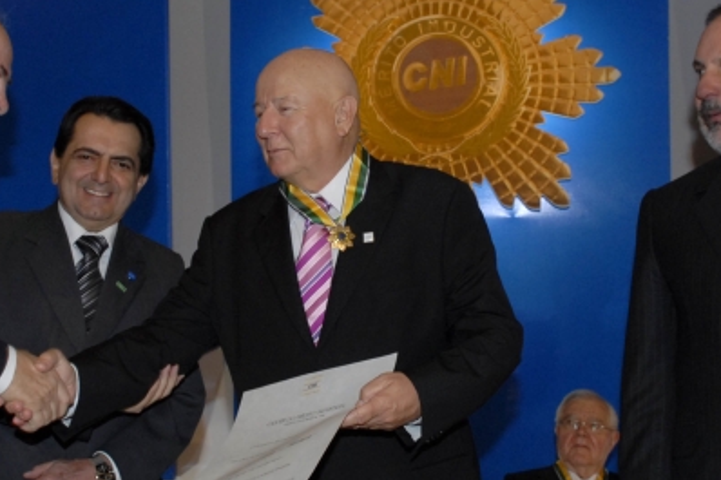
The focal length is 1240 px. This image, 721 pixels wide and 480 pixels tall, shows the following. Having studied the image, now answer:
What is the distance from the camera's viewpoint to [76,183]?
11.1ft

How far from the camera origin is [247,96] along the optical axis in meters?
4.89

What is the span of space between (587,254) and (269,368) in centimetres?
236

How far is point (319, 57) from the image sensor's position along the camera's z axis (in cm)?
284

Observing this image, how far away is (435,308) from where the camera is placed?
8.87ft

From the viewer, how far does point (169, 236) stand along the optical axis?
4.88 metres

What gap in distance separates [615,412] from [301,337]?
2.42 m

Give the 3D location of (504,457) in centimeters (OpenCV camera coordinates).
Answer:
(56, 84, 477)

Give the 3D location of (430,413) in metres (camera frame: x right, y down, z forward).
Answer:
(0.14, 0.35, 2.47)

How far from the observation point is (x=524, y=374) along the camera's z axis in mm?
4768

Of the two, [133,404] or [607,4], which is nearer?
[133,404]

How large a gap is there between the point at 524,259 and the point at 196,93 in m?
1.92

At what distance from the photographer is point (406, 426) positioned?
8.39 feet

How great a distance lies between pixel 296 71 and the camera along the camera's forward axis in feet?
9.16

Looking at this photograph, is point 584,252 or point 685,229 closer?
point 685,229

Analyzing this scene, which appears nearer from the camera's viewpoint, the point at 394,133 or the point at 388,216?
the point at 388,216

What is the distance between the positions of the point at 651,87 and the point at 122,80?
2101mm

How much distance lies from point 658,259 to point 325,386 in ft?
2.92

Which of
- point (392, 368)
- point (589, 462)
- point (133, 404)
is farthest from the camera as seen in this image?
point (589, 462)

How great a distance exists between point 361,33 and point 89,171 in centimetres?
178

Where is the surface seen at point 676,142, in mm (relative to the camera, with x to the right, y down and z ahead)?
(1405, -434, 5539)

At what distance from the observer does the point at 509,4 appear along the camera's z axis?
485 cm

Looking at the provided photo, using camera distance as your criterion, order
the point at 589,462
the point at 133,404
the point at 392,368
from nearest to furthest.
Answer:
the point at 392,368, the point at 133,404, the point at 589,462
